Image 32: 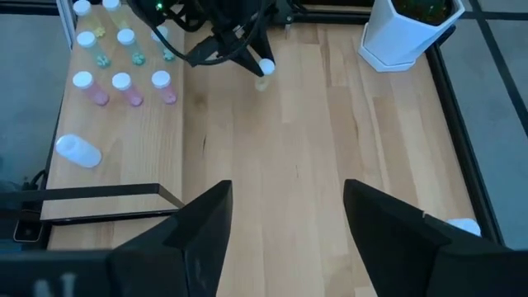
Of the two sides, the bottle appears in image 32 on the left.
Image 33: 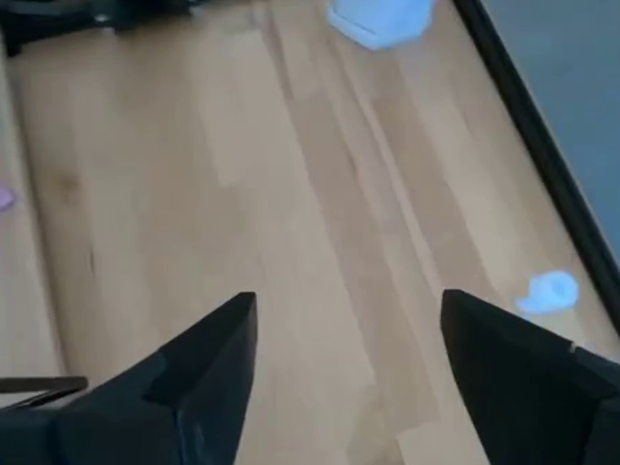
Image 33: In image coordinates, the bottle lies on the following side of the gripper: right.
